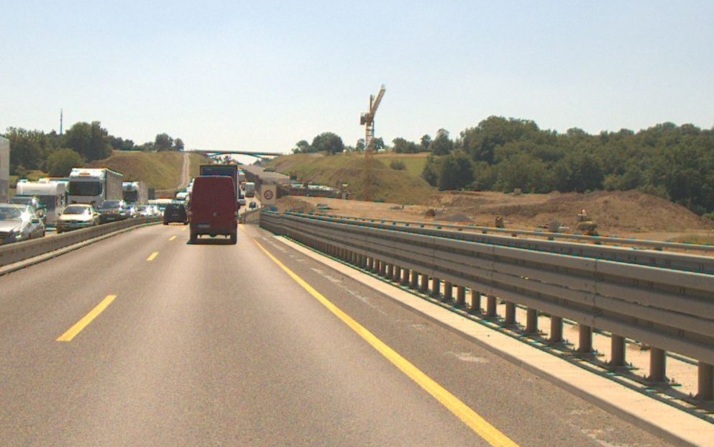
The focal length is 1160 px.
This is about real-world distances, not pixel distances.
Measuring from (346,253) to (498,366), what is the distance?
2169cm

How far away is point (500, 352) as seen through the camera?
12.9m

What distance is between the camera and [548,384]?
10.9 meters

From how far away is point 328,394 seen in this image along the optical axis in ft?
32.1

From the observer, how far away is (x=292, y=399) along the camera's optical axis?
9432 mm

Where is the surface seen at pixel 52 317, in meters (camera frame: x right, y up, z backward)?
(-4.20, -1.25, -15.75)

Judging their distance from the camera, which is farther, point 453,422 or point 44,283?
point 44,283

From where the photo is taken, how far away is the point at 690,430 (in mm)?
8218

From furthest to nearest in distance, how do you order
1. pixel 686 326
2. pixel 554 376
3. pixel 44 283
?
pixel 44 283 → pixel 554 376 → pixel 686 326

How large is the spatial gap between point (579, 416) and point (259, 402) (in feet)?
8.14

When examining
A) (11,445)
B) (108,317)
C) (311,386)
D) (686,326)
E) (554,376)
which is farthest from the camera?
(108,317)

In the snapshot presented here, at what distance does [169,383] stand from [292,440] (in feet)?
8.45

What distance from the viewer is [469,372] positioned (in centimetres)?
1139

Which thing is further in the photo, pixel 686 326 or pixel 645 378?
pixel 645 378

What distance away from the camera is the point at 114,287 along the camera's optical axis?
21.8 metres

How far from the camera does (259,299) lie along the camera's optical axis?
64.6ft

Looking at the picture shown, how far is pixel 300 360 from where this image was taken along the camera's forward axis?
39.0 ft

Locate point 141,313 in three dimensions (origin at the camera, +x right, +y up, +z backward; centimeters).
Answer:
(-313, -125, -1665)

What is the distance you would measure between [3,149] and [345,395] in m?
37.6

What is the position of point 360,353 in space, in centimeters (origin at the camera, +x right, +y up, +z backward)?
(4, -134, -1272)

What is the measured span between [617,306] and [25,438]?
18.6ft

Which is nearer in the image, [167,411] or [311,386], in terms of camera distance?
[167,411]

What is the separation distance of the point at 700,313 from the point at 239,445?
12.5 feet
